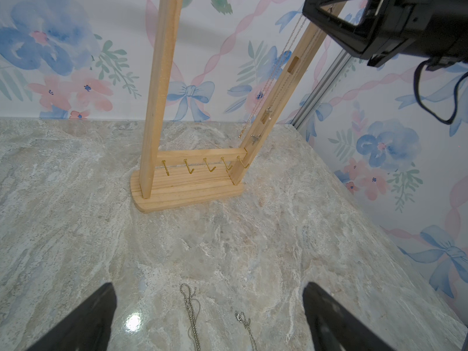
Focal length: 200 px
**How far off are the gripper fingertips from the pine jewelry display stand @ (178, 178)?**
33.1 centimeters

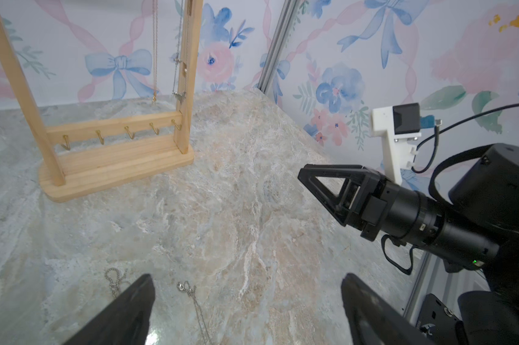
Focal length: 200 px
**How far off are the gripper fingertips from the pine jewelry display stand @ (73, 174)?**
38.0 centimeters

